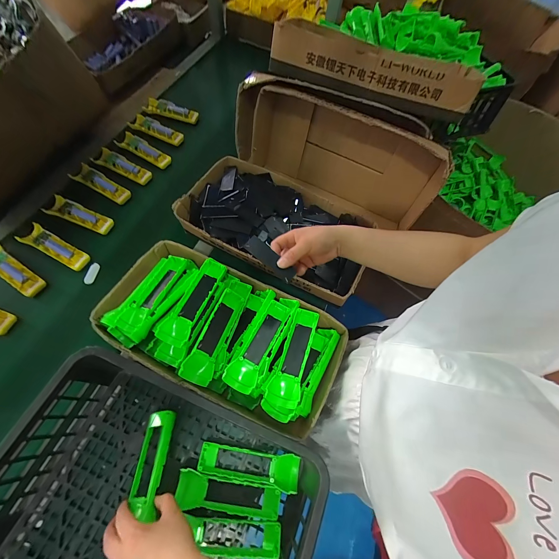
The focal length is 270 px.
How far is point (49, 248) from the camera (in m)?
0.597
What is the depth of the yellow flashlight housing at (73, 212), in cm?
65.0
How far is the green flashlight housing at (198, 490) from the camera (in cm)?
42.3
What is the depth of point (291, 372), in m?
0.429
